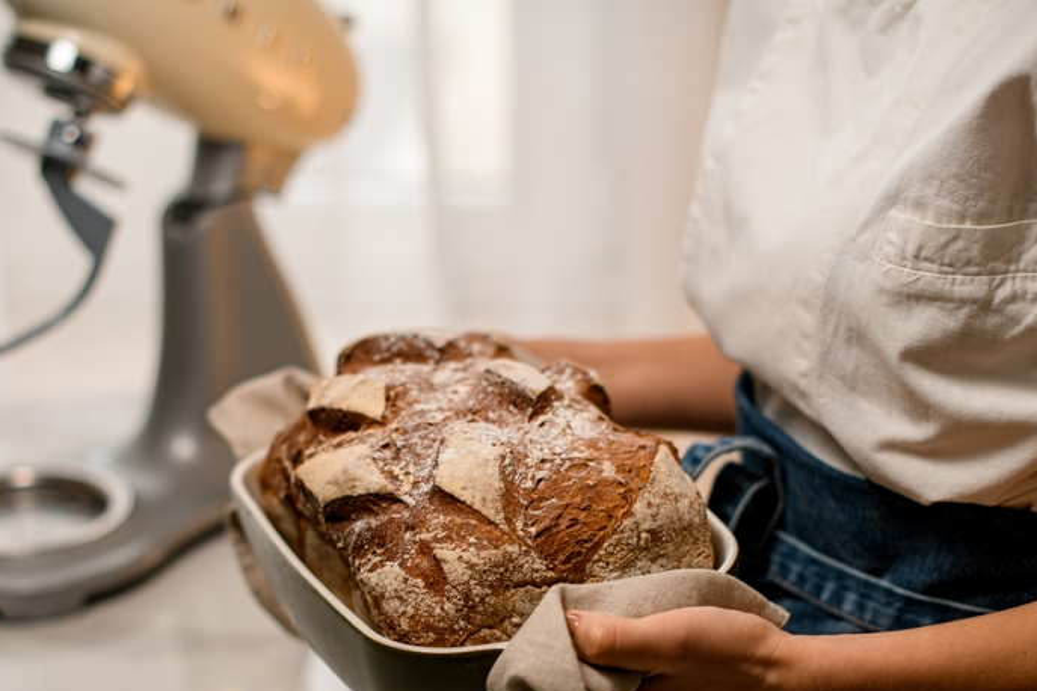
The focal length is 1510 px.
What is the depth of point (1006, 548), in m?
0.724
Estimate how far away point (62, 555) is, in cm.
101.4
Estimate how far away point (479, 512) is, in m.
0.647
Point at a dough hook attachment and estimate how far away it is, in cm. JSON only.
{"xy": [73, 210], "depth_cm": 98.4}
